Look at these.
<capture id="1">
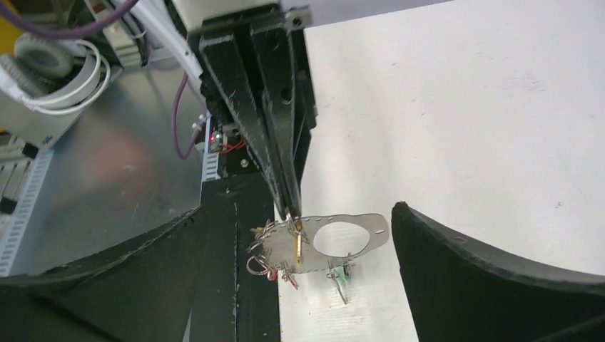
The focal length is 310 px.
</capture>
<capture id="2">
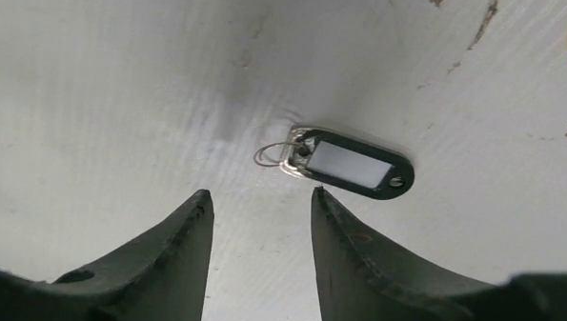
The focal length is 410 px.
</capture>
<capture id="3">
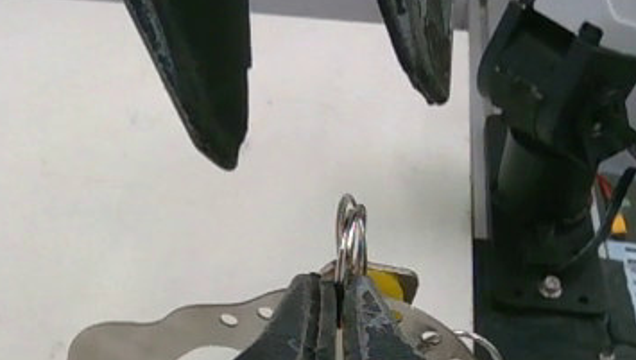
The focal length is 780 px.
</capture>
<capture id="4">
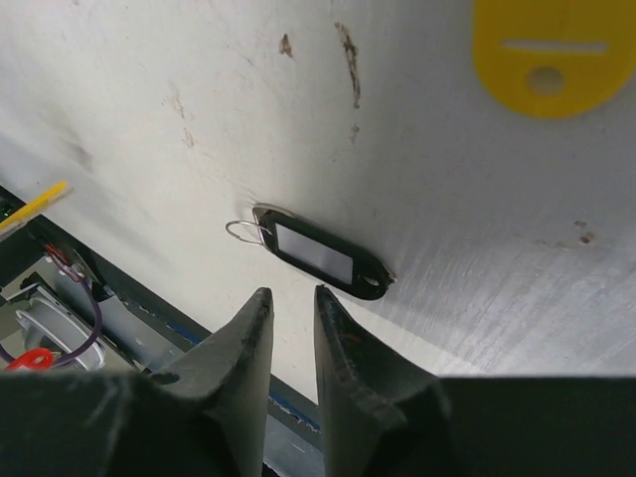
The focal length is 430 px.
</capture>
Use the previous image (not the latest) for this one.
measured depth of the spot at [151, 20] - 5.9 inches
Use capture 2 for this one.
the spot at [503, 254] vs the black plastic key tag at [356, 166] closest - the black plastic key tag at [356, 166]
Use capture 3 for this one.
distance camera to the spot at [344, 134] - 23.5 inches
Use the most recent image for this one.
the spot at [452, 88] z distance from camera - 3.1 inches
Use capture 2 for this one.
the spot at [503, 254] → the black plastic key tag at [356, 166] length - 3.5 inches
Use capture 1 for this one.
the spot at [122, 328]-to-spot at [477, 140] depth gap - 16.5 inches
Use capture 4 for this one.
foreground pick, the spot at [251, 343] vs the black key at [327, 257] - the spot at [251, 343]
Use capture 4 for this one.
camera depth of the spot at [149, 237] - 9.4 inches
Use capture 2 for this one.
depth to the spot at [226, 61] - 5.3 inches
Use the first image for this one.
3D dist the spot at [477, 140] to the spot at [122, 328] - 21.3 inches
